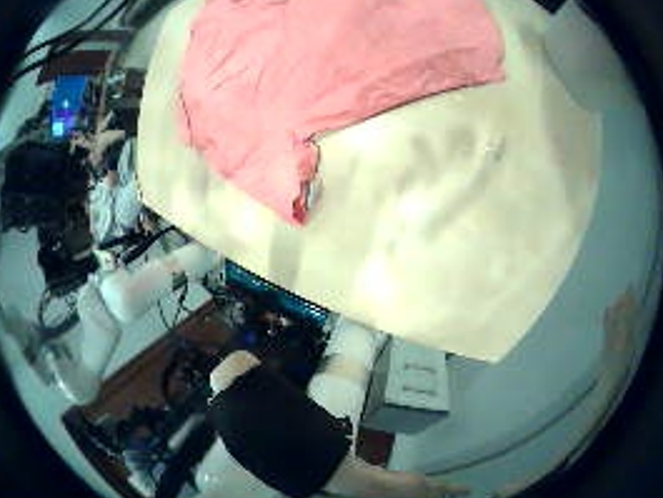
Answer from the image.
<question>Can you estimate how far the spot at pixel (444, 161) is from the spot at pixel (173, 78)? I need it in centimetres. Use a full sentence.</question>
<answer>The direct distance between the spot at pixel (173, 78) and the spot at pixel (444, 161) works out to 65.0 centimetres.</answer>
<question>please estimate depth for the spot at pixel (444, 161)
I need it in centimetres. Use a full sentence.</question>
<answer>The z-distance from the camera to the spot at pixel (444, 161) is 21.4 centimetres.</answer>
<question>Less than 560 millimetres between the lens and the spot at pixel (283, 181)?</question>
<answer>Yes</answer>
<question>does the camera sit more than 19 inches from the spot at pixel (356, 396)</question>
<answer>No</answer>
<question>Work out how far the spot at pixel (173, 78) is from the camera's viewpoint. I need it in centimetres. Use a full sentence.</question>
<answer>In this image, the depth of the spot at pixel (173, 78) is roughly 25.8 centimetres.</answer>
